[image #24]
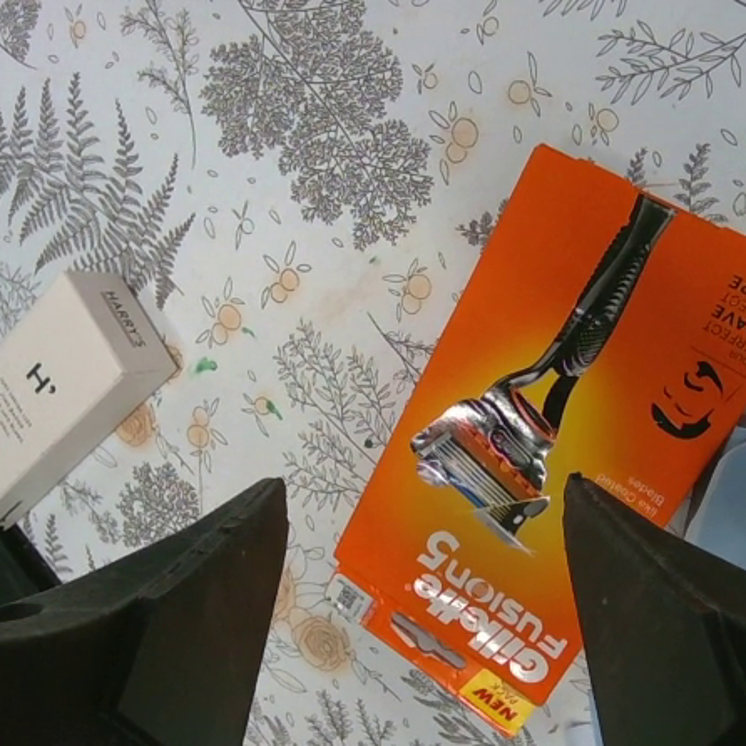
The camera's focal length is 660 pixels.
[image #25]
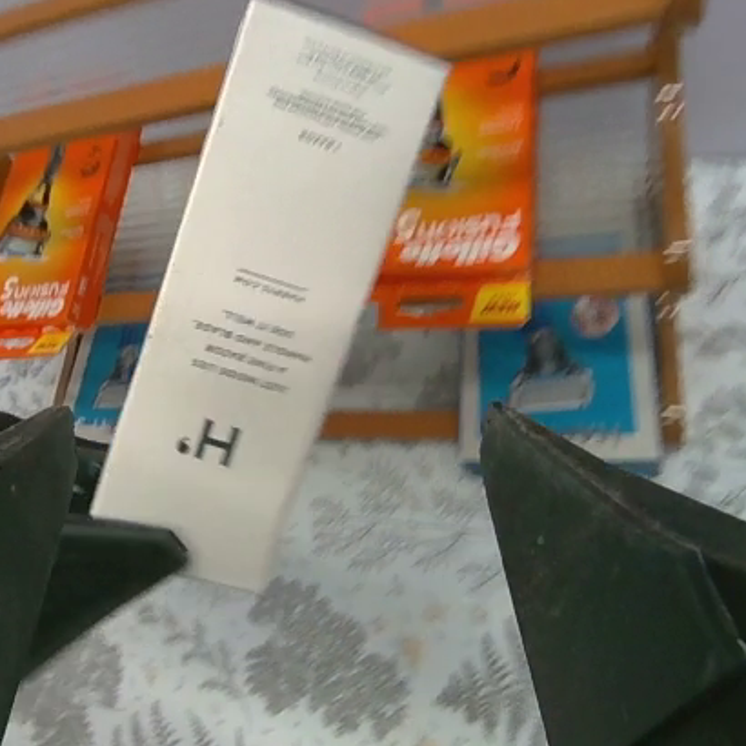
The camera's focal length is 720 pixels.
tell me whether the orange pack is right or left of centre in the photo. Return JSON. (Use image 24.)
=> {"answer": "right"}
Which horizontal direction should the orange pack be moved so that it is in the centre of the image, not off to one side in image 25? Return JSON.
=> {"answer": "right"}
